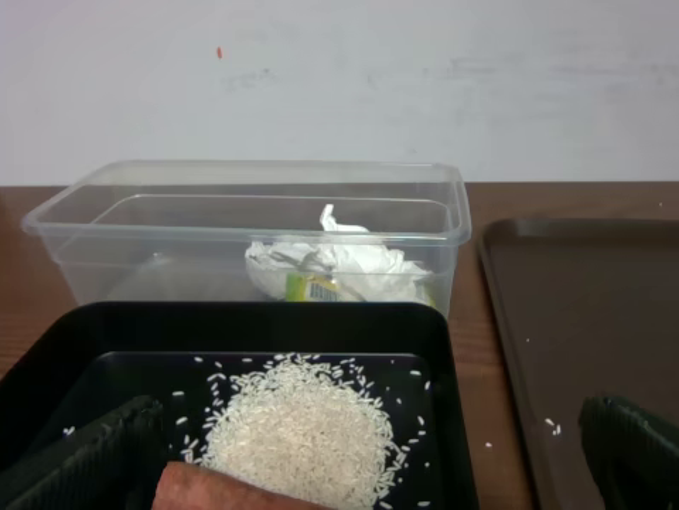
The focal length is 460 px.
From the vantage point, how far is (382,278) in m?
0.316

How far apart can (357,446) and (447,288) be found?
0.399 feet

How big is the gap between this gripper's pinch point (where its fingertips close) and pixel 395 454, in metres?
0.191

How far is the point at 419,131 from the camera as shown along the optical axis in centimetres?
57.8

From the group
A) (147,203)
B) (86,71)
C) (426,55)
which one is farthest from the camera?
(86,71)

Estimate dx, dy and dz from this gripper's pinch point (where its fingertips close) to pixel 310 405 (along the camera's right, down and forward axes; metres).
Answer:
(-0.024, 0.063, 0.203)

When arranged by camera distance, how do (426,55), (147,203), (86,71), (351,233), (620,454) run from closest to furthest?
1. (620,454)
2. (351,233)
3. (147,203)
4. (426,55)
5. (86,71)

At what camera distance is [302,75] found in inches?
21.91

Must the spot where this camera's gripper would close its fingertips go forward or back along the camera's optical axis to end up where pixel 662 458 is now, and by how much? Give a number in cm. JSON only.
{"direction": "back", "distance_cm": 3.0}

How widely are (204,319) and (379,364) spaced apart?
0.132m

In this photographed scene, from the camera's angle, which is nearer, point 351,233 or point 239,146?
point 351,233

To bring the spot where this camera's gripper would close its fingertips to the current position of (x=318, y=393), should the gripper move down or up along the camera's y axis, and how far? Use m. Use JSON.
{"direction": "down", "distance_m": 0.058}

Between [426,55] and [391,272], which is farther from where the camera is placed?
[426,55]

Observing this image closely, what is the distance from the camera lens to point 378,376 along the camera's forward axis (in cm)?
31.8

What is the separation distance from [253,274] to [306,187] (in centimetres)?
12.1

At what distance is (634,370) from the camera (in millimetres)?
306

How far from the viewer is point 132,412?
8.9 centimetres

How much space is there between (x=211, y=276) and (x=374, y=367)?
13.5 centimetres

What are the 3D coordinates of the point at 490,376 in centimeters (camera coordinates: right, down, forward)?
(10.6, 8.5, 31.5)

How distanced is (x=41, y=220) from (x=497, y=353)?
13.62 inches

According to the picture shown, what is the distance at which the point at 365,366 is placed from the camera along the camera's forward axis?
327 mm

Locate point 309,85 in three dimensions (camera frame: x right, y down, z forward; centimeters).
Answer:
(-3.6, -20.5, 56.2)

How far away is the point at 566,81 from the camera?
1.738 feet

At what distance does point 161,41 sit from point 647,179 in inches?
25.03

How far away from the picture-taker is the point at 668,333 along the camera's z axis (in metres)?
0.334

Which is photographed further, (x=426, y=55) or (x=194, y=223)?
(x=426, y=55)

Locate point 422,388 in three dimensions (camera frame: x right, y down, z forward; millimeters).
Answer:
(56, 90, 306)
